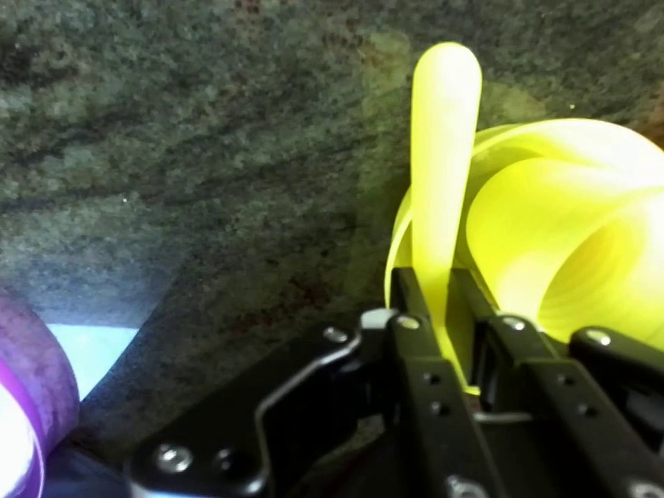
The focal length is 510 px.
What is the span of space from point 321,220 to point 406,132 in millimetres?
54

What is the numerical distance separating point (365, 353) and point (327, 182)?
0.114 meters

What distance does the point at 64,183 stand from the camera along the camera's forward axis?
0.214 m

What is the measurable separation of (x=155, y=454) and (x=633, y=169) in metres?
0.173

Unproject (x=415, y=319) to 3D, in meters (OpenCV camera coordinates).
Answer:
(0.021, 0.018, 0.130)

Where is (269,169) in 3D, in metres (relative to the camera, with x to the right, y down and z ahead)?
(-0.027, -0.034, 0.218)

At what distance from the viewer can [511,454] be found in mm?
86

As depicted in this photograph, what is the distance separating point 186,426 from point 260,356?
0.562 feet

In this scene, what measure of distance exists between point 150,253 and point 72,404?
0.330 ft

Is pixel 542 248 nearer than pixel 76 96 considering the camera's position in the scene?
Yes

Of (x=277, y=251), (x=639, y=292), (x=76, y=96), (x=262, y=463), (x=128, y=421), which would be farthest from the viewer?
(x=128, y=421)

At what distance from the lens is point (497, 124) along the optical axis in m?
0.217

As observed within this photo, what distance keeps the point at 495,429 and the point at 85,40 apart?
19.2 centimetres

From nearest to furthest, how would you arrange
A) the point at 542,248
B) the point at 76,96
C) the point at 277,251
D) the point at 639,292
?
the point at 542,248 → the point at 639,292 → the point at 76,96 → the point at 277,251

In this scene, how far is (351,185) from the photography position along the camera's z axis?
0.734 feet

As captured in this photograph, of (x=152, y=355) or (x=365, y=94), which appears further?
(x=152, y=355)

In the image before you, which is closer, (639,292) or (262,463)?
(262,463)

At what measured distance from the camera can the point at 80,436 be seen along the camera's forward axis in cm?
27.4

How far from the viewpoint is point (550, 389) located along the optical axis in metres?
0.093

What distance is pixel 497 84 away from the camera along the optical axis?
8.24 inches

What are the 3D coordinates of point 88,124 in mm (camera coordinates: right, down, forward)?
(-97, -50, 204)

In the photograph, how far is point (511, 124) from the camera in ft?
0.713

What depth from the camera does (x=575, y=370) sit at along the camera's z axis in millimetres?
100
